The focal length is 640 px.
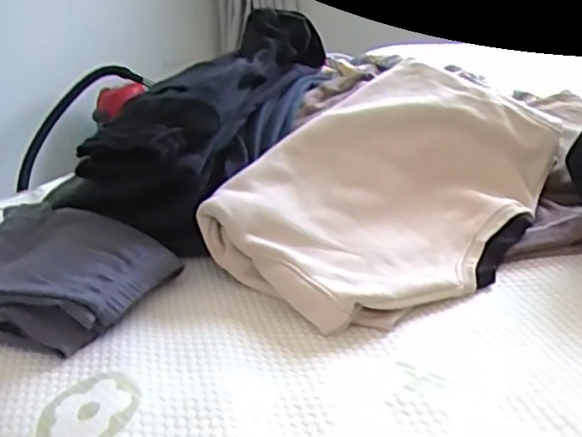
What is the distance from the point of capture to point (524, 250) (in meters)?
0.820

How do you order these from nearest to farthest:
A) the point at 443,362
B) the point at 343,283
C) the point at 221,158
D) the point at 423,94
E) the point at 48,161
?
the point at 443,362, the point at 343,283, the point at 221,158, the point at 423,94, the point at 48,161

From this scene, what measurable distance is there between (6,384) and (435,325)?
1.510 feet

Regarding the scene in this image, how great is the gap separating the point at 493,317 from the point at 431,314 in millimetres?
65

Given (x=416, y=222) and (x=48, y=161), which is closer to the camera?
(x=416, y=222)

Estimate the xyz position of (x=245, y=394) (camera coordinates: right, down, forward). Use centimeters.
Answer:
(-4.3, 16.6, 60.2)

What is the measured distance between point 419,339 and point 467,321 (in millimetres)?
69

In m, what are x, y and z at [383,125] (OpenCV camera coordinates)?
(0.130, -0.130, 0.905)

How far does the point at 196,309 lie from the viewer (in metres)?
0.753

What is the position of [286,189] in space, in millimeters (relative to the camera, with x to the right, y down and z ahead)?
(-6, -37, 822)

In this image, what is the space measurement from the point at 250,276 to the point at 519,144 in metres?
0.430

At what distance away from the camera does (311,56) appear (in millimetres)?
1088

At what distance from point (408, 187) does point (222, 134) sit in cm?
26.5

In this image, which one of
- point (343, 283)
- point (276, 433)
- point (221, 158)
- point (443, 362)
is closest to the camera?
point (276, 433)

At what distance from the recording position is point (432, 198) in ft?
2.897

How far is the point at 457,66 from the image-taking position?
1431 millimetres

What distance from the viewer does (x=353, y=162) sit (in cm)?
88.2

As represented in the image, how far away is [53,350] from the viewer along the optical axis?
64.9 cm

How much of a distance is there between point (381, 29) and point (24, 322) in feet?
7.249

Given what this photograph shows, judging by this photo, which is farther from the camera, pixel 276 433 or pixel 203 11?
pixel 203 11

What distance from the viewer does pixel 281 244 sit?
75.4 centimetres

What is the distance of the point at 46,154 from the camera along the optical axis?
2.058 meters

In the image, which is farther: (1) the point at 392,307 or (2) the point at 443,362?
(1) the point at 392,307
